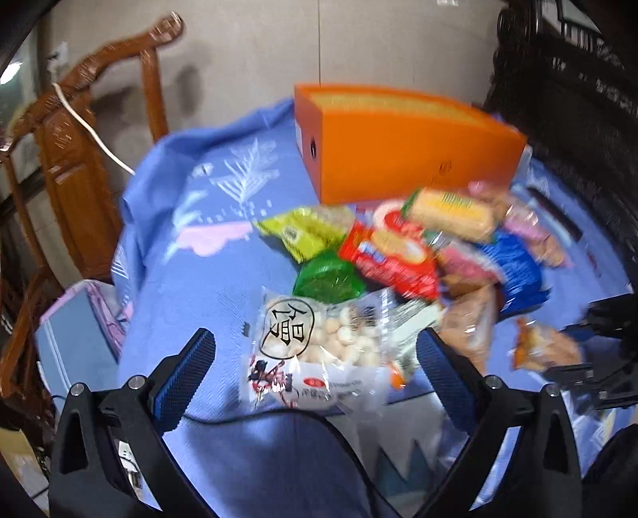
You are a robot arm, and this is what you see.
farther of the surface at [487, 354] and the surface at [456, 77]: the surface at [456, 77]
additional distance the surface at [202, 187] beyond the surface at [327, 283]: 15.7 cm
the surface at [408, 238] camera range: 19.7 cm
the surface at [327, 314] depth from viewpoint: 14.9 cm
sensor-to-surface at [442, 82] distance: 44.9 cm
point-to-point distance the surface at [487, 354]–the surface at [327, 283]: 13.2 cm
